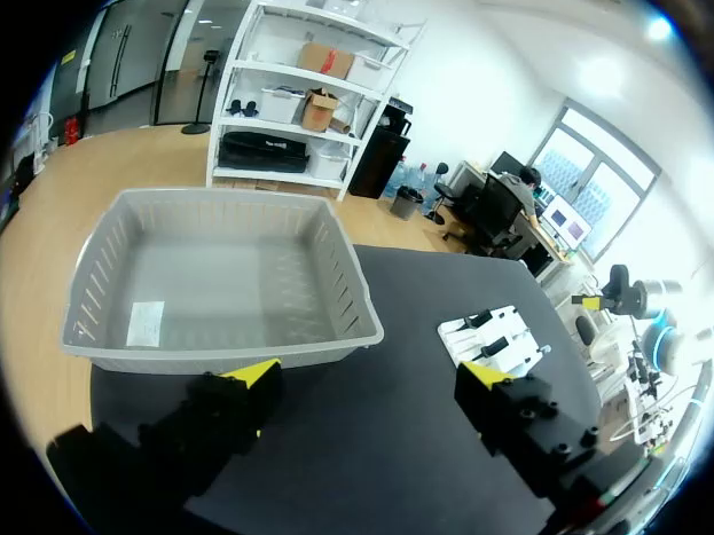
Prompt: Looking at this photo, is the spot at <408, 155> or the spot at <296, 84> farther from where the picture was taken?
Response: the spot at <408, 155>

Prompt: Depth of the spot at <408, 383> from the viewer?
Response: 0.9ft

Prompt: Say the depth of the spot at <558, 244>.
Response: 6.0ft

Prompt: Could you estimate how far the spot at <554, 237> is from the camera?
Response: 6.2ft

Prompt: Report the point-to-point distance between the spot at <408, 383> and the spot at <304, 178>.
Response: 6.2ft

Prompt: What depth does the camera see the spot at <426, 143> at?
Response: 7.3ft

